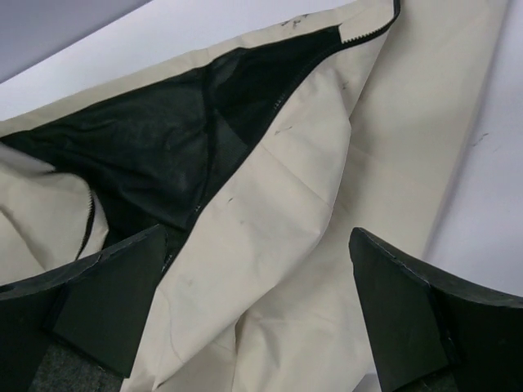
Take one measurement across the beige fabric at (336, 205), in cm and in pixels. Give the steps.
Physical size ≈ 18.2 cm
Edges: (244, 164), (424, 244)
Size in pixels = √((424 − 244)² + (244 − 164)²) = 197 px
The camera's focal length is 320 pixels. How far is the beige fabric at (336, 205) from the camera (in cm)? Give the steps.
Distance = focal length × physical size / size in pixels = 320 × 18.2 / 197 = 29.6 cm
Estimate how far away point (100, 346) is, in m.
0.093
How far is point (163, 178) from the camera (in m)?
0.408
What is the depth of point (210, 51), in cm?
42.7
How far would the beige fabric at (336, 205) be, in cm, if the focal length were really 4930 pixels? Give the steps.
Distance = focal length × physical size / size in pixels = 4930 × 18.2 / 197 = 455.5 cm
